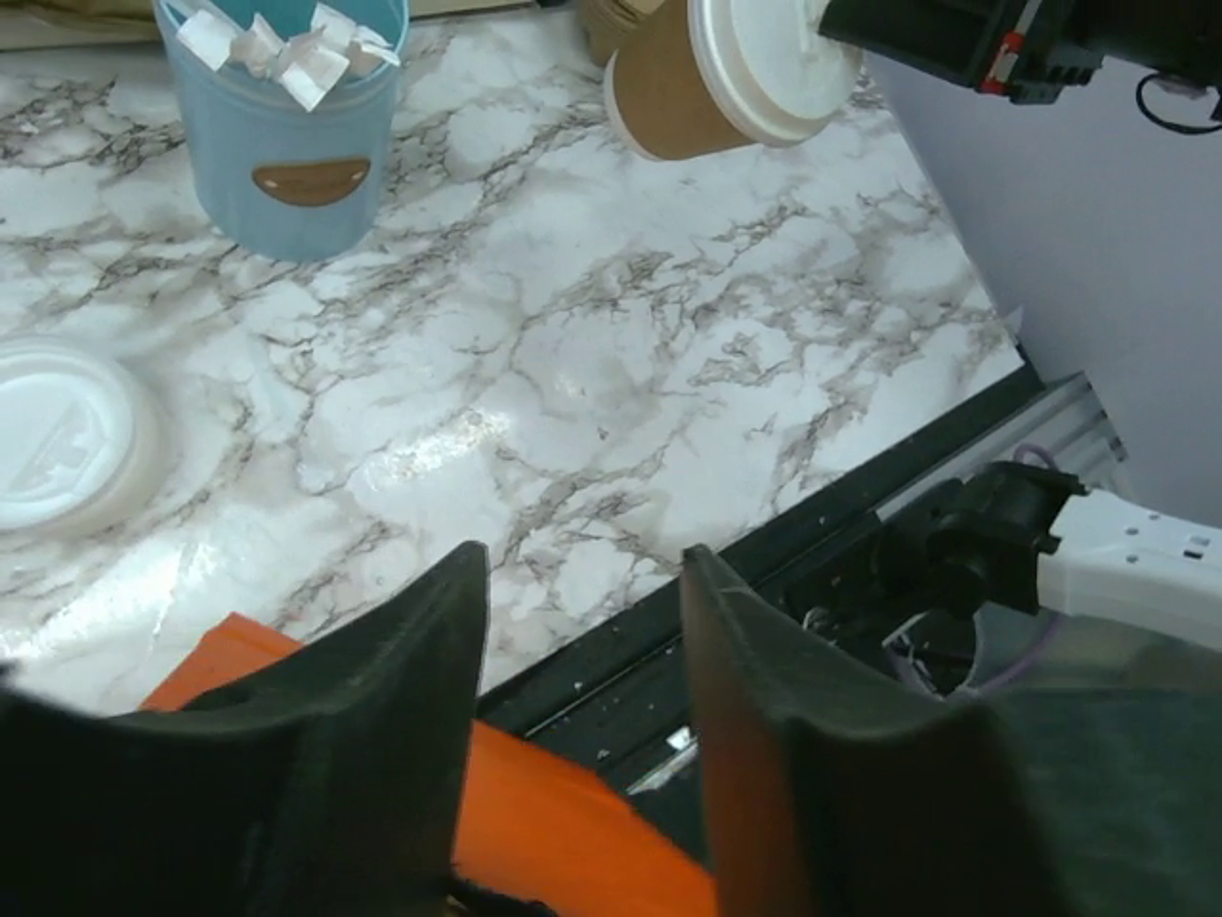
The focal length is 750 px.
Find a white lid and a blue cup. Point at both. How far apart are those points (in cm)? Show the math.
White lid: at (65, 400), depth: about 35.0 cm
Blue cup: at (291, 180), depth: about 37.2 cm
Offset across the image: about 14.9 cm
Depth offset = 37.2 - 35.0 = 2.2 cm
Straight-line distance = sqrt(offset across the image^2 + depth offset^2) = sqrt(14.9^2 + 2.2^2) = 15.1 cm
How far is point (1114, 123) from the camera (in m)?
0.590
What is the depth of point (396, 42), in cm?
34.2
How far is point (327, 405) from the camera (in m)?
0.442
